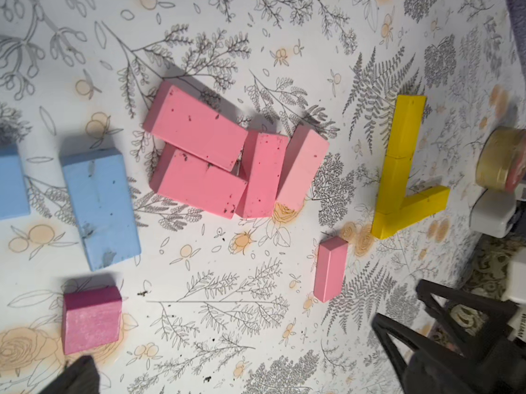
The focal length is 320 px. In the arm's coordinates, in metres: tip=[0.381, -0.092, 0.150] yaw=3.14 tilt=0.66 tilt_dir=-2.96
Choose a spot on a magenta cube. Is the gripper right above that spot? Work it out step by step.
Magenta cube: at (92, 308)
Where the gripper would land: (127, 225)
Gap right in the picture ≈ -0.025 m
Gap up in the picture ≈ -0.044 m
Picture right, in the arm's axes = (cos(yaw), sin(yaw)) = (cos(3.14), sin(3.14)) = (-1.000, 0.002)
Picture up, in the arm's axes = (-sin(yaw), cos(yaw)) = (-0.002, -1.000)
Move = gap right × picture right + gap up × picture up = -0.025 × (-1.000, 0.002) + (-0.044) × (-0.002, -1.000) = (0.025, 0.044) m
Target = tip + move = (0.381, -0.092) + (0.025, 0.044) = (0.406, -0.048) m
Distance to move = √(0.025² + 0.044²) = 0.051 m
Lined up (within 0.02 m)? 0.051 ≥ 0.02, so no
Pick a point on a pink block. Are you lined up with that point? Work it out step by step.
Pink block: at (183, 120)
Where the gripper would land: (127, 225)
Gap right in the picture ≈ 0.038 m
Gap up in the picture ≈ 0.052 m
Picture right, in the arm's axes = (cos(yaw), sin(yaw)) = (cos(3.14), sin(3.14)) = (-1.000, 0.002)
Picture up, in the arm's axes = (-sin(yaw), cos(yaw)) = (-0.002, -1.000)
Move = gap right × picture right + gap up × picture up = 0.038 × (-1.000, 0.002) + 0.052 × (-0.002, -1.000) = (-0.038, -0.052) m
Target = tip + move = (0.381, -0.092) + (-0.038, -0.052) = (0.343, -0.144) m
Distance to move = √((-0.038)² + (-0.052)²) = 0.064 m
Lined up (within 0.02 m)? 0.064 ≥ 0.02, so no
